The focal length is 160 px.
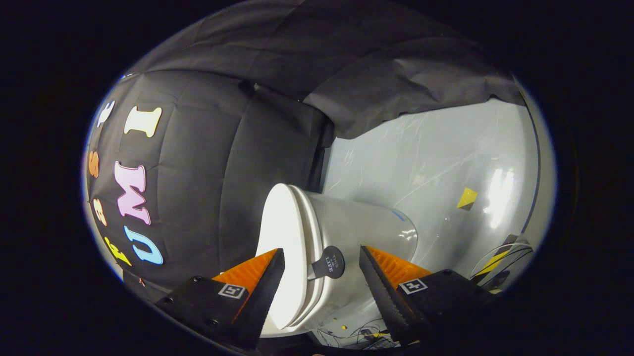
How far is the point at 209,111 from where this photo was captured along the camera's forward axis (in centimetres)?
50.6

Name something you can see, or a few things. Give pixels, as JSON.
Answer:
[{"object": "toilet lid", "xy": [283, 217]}]

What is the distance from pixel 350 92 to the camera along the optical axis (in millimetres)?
564

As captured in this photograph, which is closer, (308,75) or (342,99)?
(308,75)

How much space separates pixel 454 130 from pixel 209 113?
2.928 feet

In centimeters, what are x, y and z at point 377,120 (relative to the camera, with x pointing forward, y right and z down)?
(61.1, 23.4, -31.0)

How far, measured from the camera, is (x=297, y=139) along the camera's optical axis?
2.551ft

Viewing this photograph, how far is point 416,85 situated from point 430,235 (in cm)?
53.9

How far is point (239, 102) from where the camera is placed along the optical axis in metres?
0.567

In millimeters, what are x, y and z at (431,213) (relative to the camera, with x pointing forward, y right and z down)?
(359, 295, 89)

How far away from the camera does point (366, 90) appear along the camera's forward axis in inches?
20.34

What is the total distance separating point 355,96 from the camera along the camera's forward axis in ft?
1.897

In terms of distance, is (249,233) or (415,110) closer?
(415,110)

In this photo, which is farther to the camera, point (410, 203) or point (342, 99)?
point (342, 99)

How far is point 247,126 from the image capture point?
0.623m

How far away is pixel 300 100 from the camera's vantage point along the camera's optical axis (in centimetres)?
73.8

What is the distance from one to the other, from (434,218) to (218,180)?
82.5 cm

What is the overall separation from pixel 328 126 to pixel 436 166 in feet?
2.164
